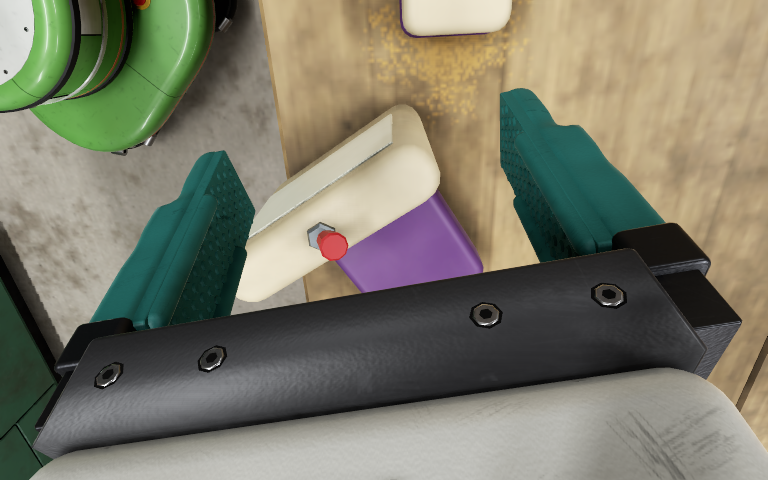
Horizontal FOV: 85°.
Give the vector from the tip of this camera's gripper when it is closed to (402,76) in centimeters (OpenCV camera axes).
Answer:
(2.1, -10.3, 18.8)

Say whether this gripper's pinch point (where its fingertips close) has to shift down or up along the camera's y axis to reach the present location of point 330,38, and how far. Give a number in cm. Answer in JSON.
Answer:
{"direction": "up", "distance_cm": 12.8}

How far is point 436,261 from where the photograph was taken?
369mm

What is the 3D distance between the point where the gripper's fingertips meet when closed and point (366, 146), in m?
0.118

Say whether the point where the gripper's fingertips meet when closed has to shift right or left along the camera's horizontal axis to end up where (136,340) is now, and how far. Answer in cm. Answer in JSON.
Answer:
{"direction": "left", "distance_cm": 3.7}

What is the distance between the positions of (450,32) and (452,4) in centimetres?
1.7

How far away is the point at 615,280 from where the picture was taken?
0.062 metres

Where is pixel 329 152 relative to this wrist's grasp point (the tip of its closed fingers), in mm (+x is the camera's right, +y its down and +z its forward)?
(-40, -44, 202)

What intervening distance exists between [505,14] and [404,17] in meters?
0.066

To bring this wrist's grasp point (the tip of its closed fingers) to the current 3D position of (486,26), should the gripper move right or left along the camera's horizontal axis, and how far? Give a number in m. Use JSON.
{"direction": "right", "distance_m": 0.074}

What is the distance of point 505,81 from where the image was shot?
339 millimetres

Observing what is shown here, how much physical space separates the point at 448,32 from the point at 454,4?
0.66 inches

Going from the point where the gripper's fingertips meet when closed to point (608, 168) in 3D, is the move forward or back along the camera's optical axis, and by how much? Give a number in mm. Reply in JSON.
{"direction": "back", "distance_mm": 54}

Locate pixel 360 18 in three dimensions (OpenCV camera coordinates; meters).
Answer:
(-0.018, -0.170, 0.320)

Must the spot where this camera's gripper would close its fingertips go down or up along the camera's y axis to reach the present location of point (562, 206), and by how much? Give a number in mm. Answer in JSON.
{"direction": "down", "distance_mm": 23}

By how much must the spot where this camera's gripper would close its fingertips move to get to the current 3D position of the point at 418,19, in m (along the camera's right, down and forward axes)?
(0.029, -0.115, 0.124)

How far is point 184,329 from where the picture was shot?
72mm

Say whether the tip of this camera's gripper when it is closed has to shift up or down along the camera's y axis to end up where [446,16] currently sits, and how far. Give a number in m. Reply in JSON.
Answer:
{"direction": "up", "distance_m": 0.116}

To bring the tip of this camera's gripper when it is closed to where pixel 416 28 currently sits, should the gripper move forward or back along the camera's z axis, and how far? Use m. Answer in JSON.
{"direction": "forward", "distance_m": 0.127}

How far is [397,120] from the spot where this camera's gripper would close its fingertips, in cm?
14.5
